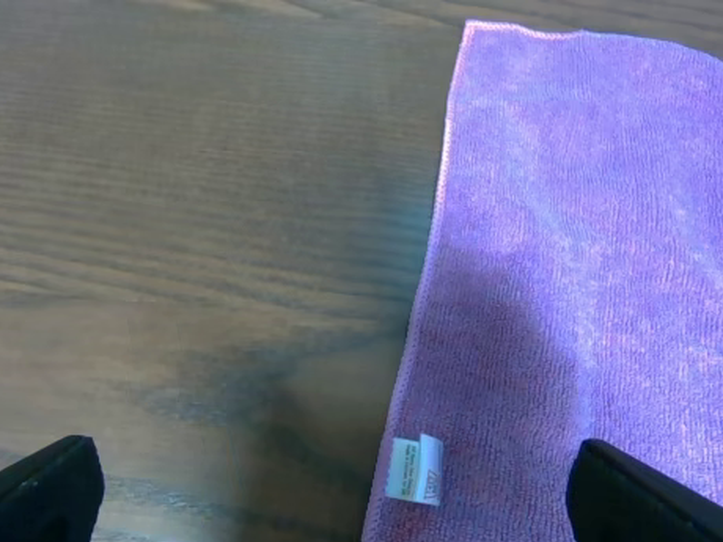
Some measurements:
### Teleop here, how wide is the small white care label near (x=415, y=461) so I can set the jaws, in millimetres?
That'd be about 19 millimetres.

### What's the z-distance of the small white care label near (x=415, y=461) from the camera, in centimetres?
The camera is 18.7 centimetres from the small white care label near (x=415, y=461).

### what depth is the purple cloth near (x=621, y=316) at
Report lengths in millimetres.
Maybe 213 millimetres.

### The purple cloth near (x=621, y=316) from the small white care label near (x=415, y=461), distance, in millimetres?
It comes to 108 millimetres.

